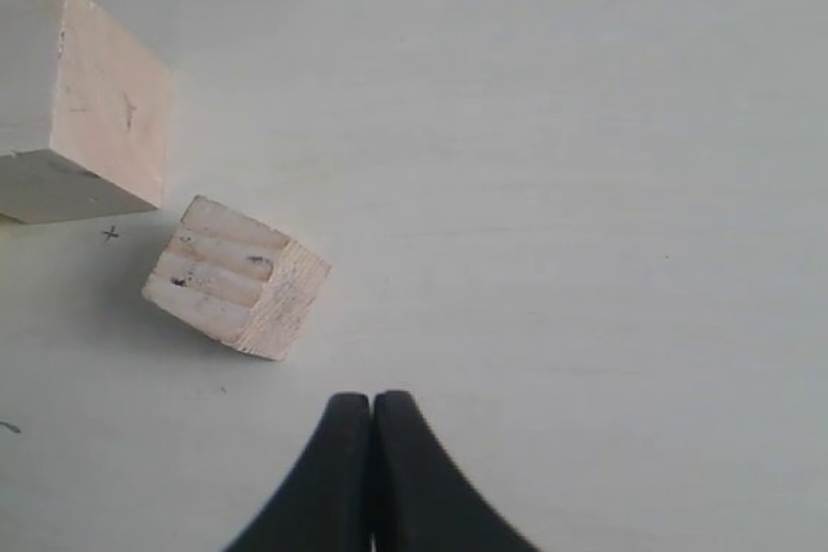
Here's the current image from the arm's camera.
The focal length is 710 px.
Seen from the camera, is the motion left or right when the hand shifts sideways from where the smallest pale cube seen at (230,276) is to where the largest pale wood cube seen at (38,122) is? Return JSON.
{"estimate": "left"}
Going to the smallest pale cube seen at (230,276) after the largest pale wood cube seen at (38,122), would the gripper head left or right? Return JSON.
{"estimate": "right"}
